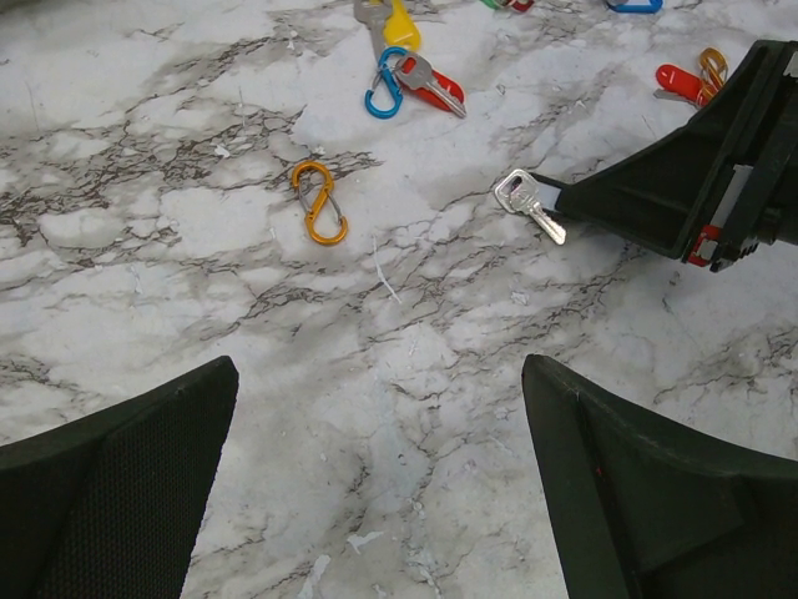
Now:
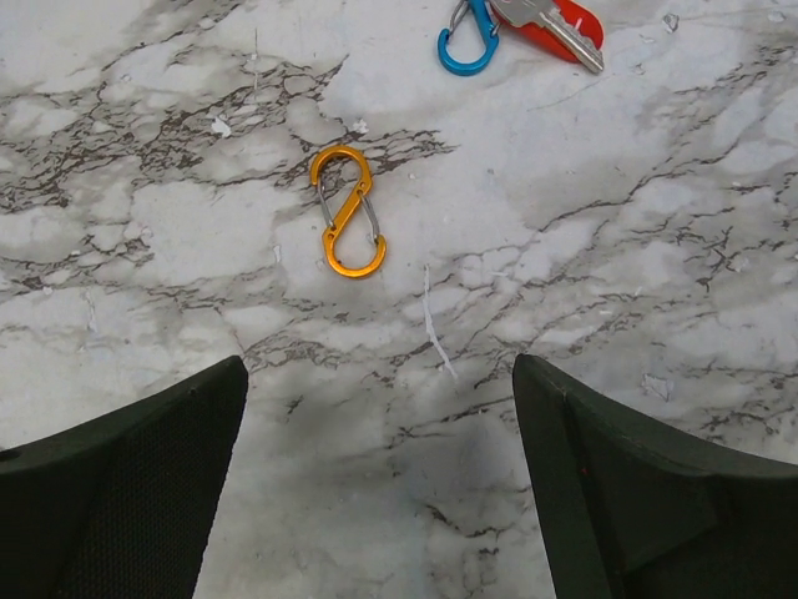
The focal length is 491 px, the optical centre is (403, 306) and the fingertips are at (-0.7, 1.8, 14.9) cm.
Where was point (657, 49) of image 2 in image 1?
[495, 104]
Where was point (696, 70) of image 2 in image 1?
[518, 116]
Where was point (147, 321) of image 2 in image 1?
[182, 283]
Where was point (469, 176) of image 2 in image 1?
[393, 179]
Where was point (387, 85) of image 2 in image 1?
[334, 124]
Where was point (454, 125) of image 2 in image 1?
[380, 149]
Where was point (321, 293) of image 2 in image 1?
[306, 256]
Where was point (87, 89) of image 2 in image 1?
[115, 125]
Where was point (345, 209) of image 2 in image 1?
[318, 201]
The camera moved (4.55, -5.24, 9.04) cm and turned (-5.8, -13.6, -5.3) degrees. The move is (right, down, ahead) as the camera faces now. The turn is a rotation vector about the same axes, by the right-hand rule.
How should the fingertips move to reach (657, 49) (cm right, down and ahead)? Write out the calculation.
Same point in image 1: (495, 104)
Lens distortion: small, but the parallax is too slight for a reliable depth
Depth ≈ 19.2 cm
Right of the camera ≈ 10.1 cm
Down from the camera ≈ -10.2 cm
From the fingertips = (right, down, depth) − fingertips = (10.1, -10.2, 19.2) − (-0.7, 1.8, 14.9) = (10.8, -12.0, 4.3) cm
Between the fingers? no
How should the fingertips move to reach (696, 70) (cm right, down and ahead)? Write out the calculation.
Same point in image 1: (518, 116)
Lens distortion: small, but the parallax is too slight for a reliable depth
Depth ≈ 19.1 cm
Right of the camera ≈ 11.6 cm
Down from the camera ≈ -9.3 cm
From the fingertips = (right, down, depth) − fingertips = (11.6, -9.3, 19.1) − (-0.7, 1.8, 14.9) = (12.3, -11.1, 4.2) cm
Between the fingers? no
